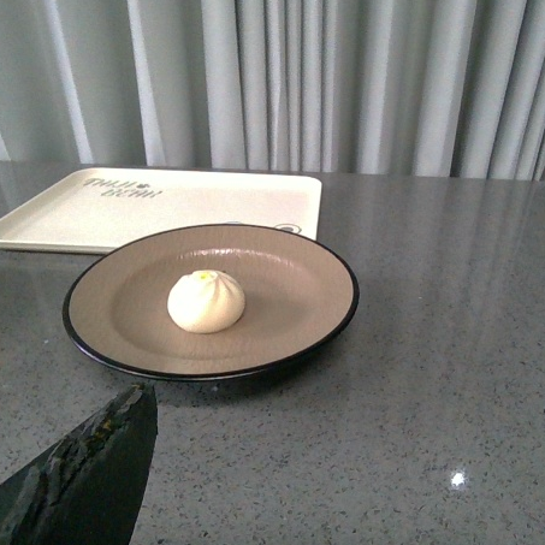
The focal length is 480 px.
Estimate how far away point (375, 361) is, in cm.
36.8
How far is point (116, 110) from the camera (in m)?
0.78
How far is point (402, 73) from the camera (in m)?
0.72
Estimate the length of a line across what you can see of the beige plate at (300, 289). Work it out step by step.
Real span ≈ 20.9 cm
Opposite edges: (65, 302), (356, 302)
Span in pixels = 356 − 65 = 291 px
